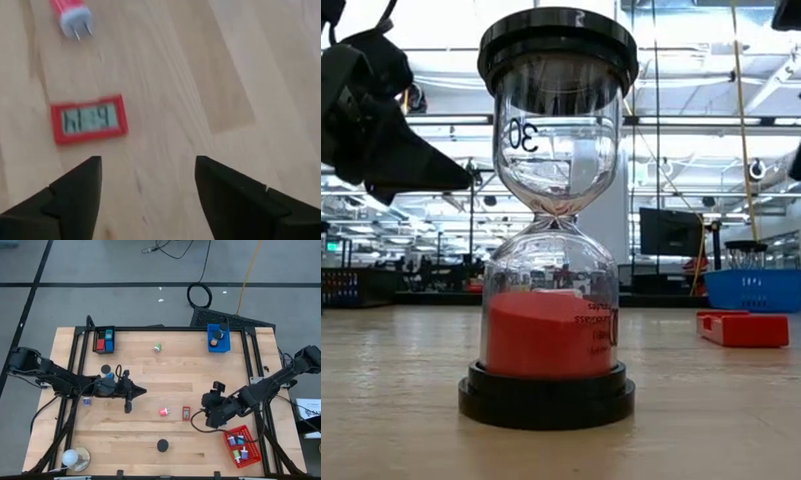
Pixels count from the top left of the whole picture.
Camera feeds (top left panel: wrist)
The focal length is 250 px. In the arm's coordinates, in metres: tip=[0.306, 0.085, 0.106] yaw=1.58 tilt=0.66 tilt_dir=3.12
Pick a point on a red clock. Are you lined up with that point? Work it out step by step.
Red clock: at (88, 120)
Going straight down, the gripper lands at: (133, 182)
Error right in the picture: about -0.039 m
Error up in the picture: about 0.050 m
Picture right, in the arm's axes = (cos(yaw), sin(yaw)) = (cos(1.58), sin(1.58)) = (-0.009, 1.000)
Picture up, in the arm's axes = (-sin(yaw), cos(yaw)) = (-1.000, -0.009)
Move = error right * picture right + error up * picture up = -0.039 * (-0.009, 1.000) + 0.050 * (-1.000, -0.009) = (-0.050, -0.039) m
Target = tip + move = (0.306, 0.085) + (-0.050, -0.039) = (0.256, 0.046) m
Distance to move = sqrt((-0.050)^2 + (-0.039)^2) = 0.063 m
Lined up (within 0.02 m)? 0.063 >= 0.02, so no
